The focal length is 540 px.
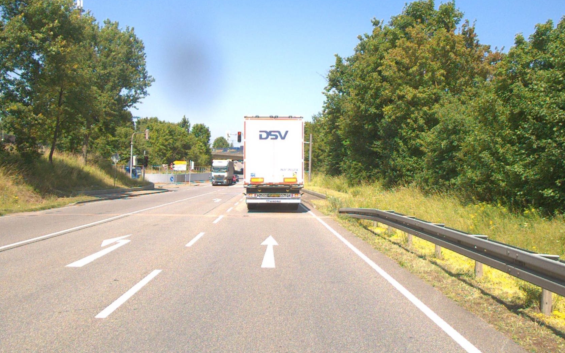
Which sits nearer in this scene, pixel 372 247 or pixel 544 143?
pixel 372 247

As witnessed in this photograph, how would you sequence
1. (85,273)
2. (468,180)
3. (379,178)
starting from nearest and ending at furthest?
(85,273) → (468,180) → (379,178)

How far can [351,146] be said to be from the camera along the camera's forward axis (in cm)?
4427

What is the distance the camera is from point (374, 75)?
3379 cm

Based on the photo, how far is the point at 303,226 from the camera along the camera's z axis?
1681 cm

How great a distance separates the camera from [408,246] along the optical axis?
461 inches

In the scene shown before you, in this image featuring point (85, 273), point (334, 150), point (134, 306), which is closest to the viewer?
point (134, 306)

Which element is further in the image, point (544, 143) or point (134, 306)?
point (544, 143)

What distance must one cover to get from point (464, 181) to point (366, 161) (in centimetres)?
2006

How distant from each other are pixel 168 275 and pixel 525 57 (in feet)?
40.4

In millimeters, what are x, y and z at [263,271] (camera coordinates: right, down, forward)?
(-297, 1463, 8728)

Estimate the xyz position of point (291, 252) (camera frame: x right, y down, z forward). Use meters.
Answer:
(0.20, 1.46, 11.04)

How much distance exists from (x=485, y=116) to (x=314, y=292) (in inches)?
498

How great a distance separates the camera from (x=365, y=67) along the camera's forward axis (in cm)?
3947

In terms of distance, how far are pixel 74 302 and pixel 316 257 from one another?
496 centimetres

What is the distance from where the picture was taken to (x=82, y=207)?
2579 centimetres

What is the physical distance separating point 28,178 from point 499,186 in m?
27.6

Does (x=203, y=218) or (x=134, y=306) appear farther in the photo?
(x=203, y=218)

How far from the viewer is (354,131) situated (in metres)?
40.7

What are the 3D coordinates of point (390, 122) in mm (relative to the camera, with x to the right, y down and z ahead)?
(5996, -2880, 30181)

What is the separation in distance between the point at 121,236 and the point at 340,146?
39.0 metres

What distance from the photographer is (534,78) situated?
15267 mm

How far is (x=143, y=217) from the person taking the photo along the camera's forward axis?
19.8 metres
